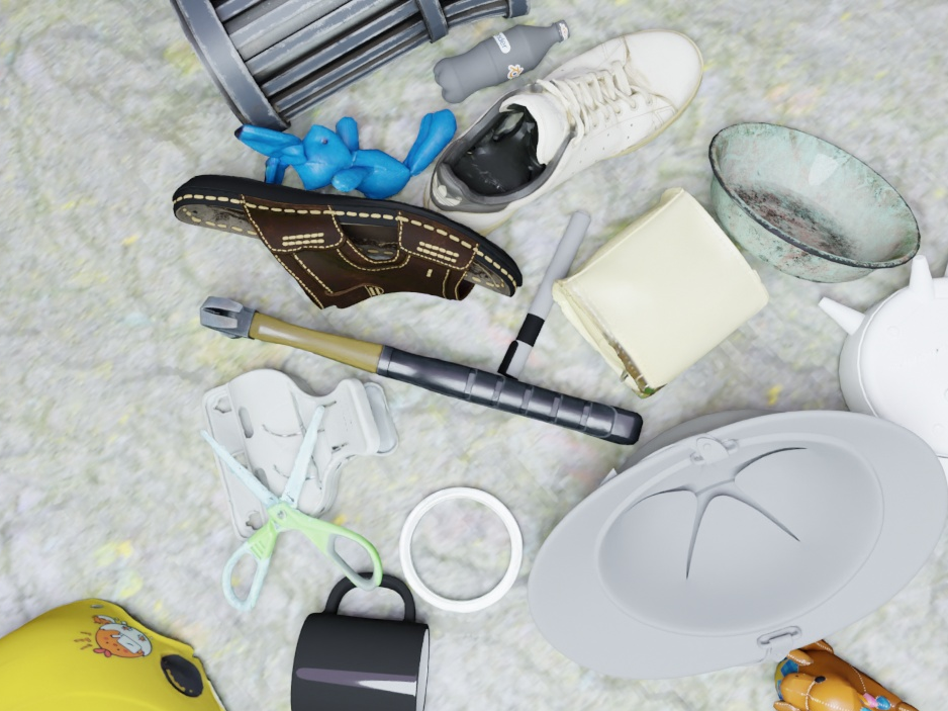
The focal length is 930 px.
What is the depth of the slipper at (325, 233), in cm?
69.0
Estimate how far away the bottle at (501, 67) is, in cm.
73.3
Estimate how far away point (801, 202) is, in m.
0.64
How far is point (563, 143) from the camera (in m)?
0.64
